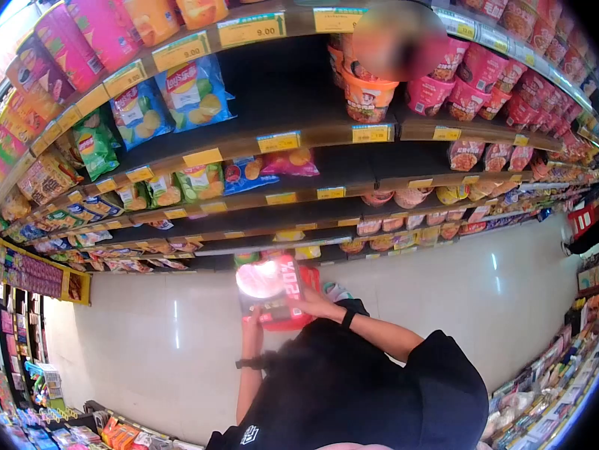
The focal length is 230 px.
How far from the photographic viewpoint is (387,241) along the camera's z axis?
131.2 cm

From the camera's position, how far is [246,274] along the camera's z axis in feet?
1.986

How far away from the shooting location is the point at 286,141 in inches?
17.96

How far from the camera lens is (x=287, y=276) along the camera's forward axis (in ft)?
1.931

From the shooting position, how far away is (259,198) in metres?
0.722

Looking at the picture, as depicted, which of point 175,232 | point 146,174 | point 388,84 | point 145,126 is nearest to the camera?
point 388,84

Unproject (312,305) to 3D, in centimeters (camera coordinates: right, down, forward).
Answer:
(3.3, 19.1, 52.4)

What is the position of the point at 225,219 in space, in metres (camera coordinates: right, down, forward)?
(-0.372, -0.029, 1.118)

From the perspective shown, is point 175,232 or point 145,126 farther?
point 175,232

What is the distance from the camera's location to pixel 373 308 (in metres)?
1.496

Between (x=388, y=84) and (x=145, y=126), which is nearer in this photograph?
(x=388, y=84)

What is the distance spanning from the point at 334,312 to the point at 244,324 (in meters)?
0.233

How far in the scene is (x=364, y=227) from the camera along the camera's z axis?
3.768ft

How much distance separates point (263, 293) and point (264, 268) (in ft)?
0.225

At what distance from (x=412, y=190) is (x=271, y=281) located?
1.973 ft

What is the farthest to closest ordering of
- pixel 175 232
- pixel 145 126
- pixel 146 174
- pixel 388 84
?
pixel 175 232 > pixel 146 174 > pixel 145 126 > pixel 388 84

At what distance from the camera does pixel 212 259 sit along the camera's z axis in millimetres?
1408

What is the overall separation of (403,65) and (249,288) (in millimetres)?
635

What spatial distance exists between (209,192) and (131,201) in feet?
1.039

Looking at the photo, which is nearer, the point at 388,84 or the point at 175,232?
the point at 388,84

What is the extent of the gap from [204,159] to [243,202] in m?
0.272

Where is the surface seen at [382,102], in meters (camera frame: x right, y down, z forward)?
(0.160, -0.230, 0.372)

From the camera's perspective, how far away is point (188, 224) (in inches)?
41.28
